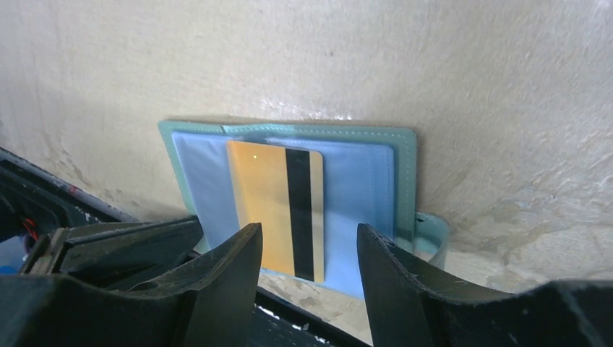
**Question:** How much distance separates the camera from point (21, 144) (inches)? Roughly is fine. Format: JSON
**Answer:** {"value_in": 12}

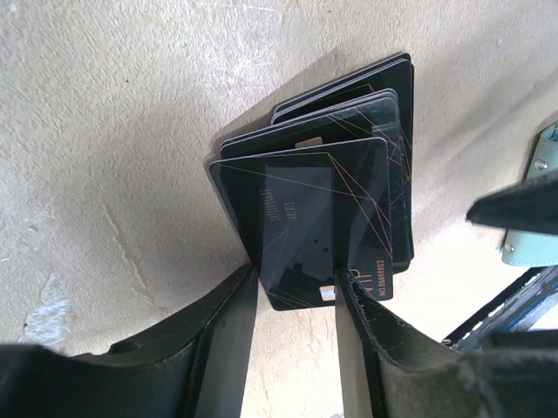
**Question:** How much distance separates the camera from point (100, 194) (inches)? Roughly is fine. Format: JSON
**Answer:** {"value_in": 4}

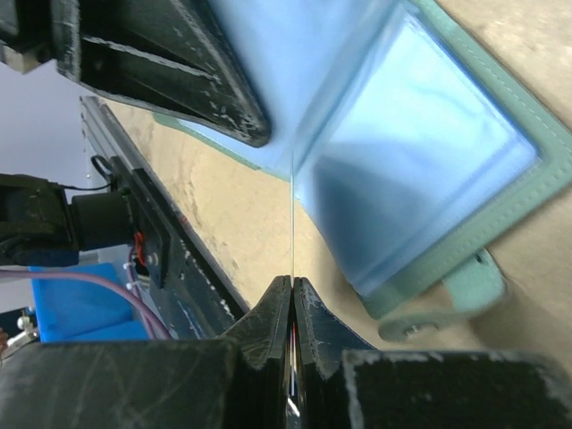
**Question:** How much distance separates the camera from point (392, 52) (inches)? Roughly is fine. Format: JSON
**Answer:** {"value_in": 5}

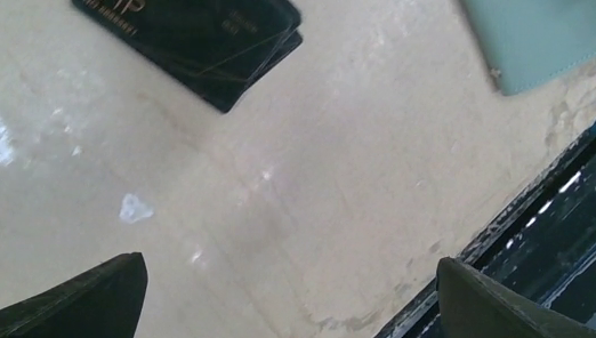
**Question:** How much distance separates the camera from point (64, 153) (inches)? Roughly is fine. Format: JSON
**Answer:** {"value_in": 10}

